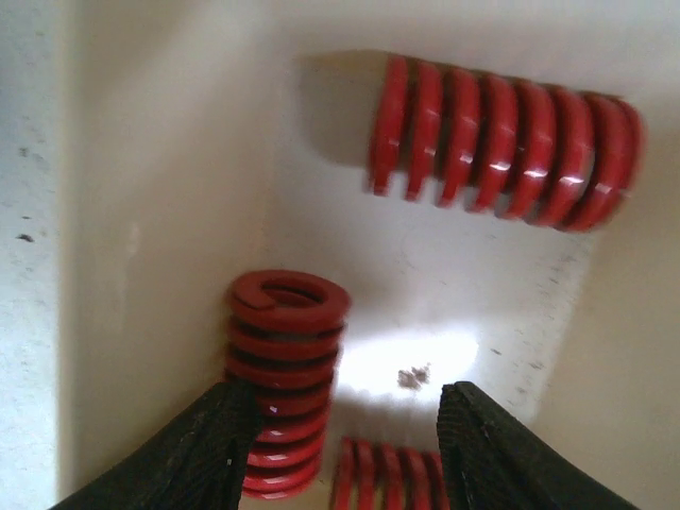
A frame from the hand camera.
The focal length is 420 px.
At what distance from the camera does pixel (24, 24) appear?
approx. 10.6 cm
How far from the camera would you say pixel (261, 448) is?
approx. 9.9 cm
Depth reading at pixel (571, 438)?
approx. 11.0 cm
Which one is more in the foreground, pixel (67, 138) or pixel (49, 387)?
pixel (67, 138)
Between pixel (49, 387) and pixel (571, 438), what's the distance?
approx. 16.0 cm
